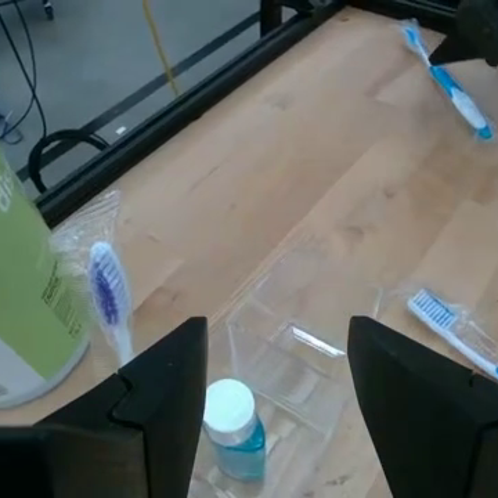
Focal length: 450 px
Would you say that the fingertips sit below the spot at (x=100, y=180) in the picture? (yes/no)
Yes.
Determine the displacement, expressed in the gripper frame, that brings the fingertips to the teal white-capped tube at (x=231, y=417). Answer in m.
Left: 0.011 m, then down: 0.071 m, then forward: 0.054 m.
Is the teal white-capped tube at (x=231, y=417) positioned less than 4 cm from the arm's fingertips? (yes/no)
No.
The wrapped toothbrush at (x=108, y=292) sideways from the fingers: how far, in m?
Left: 0.055 m.
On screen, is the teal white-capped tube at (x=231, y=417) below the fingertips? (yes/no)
Yes.
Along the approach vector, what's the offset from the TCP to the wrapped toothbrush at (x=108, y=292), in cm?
4.8 cm.
